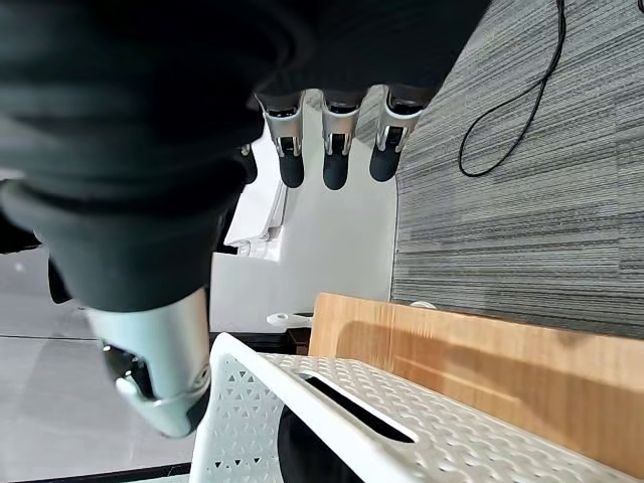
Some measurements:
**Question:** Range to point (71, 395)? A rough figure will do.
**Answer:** 89 cm.

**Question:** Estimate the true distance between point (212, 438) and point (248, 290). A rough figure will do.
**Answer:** 37 cm.

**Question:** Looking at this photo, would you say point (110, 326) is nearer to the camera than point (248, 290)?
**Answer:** Yes.

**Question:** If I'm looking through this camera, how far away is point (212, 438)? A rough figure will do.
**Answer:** 28 cm.

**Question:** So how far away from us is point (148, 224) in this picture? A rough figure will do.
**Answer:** 5 cm.

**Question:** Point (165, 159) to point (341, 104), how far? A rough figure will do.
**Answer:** 11 cm.

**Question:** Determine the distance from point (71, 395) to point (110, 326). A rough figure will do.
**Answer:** 110 cm.

